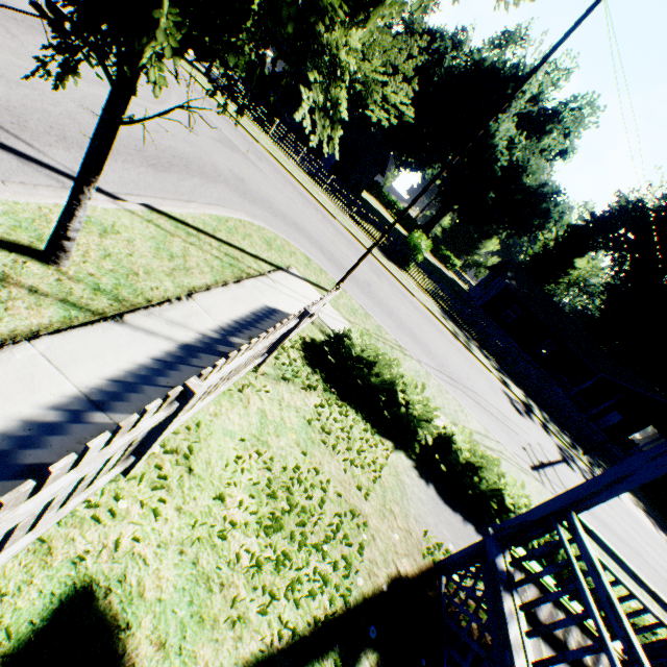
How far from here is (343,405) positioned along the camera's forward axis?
608cm

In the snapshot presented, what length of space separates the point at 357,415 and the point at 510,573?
10.2 ft

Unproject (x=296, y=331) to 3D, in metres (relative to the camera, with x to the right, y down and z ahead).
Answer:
(-0.69, -0.03, 6.26)

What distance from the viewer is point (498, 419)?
1312 centimetres

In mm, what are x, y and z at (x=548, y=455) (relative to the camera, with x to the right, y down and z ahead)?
(9448, 5376, 14641)

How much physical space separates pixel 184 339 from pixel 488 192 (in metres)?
36.6

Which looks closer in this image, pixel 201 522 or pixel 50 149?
pixel 201 522

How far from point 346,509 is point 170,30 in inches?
198

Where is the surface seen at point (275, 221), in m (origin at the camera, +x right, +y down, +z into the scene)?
(-1.91, -3.69, 10.99)

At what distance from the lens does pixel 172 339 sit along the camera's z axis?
4.32 m

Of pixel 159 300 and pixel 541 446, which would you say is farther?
pixel 541 446

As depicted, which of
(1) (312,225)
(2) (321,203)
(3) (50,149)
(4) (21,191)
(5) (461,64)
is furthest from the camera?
(5) (461,64)

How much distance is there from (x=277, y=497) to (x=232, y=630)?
1.22 metres

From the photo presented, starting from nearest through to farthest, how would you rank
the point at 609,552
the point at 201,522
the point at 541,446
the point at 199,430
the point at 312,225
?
the point at 201,522
the point at 199,430
the point at 609,552
the point at 312,225
the point at 541,446

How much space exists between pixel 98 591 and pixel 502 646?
368 cm

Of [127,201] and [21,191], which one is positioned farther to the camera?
[127,201]

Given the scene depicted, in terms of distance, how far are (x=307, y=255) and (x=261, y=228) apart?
5.84ft

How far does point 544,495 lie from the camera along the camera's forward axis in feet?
33.5

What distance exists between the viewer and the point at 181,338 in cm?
445

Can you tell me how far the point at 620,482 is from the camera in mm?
3789

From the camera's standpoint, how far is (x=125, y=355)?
3689 mm

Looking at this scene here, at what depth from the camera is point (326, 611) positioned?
337 cm

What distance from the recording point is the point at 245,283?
6613mm
